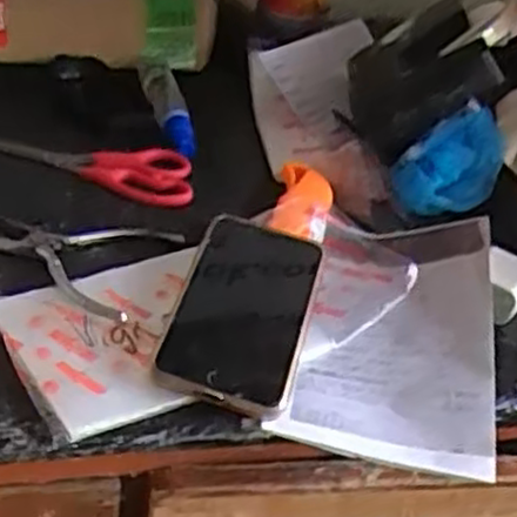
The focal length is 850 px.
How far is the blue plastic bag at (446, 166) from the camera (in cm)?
62.5
